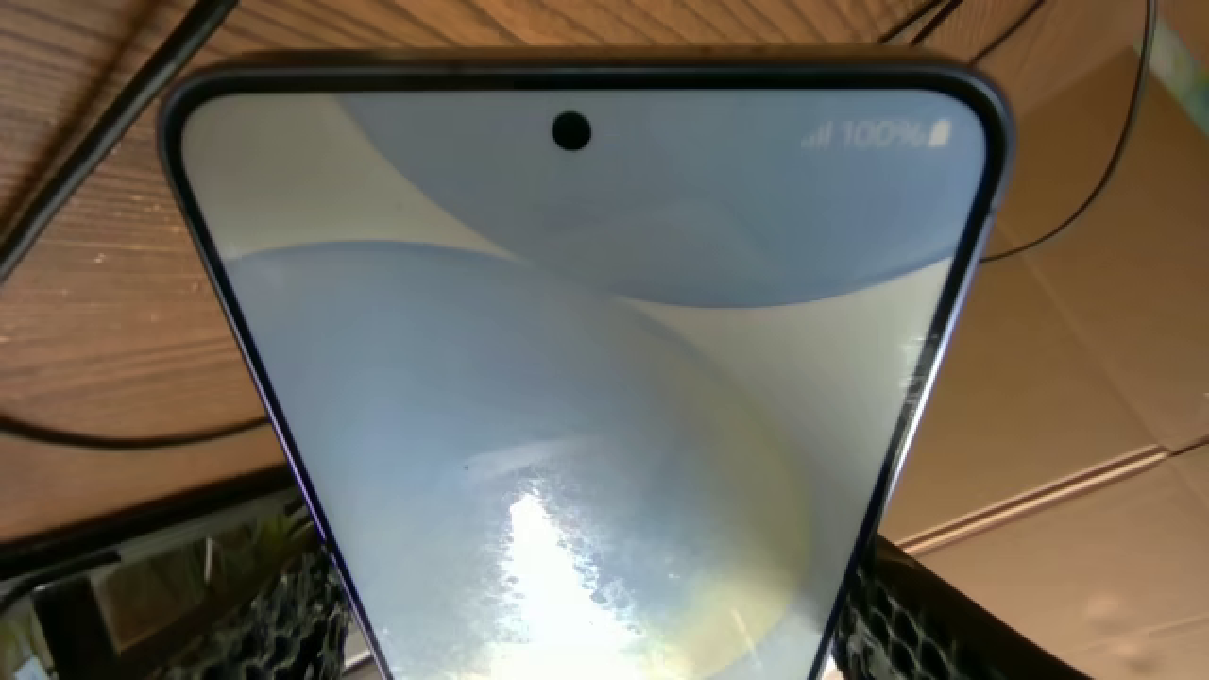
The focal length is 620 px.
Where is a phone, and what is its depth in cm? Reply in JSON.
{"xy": [590, 265], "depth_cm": 6.3}
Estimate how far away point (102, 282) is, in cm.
17.4
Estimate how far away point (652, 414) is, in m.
0.073
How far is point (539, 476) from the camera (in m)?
0.078
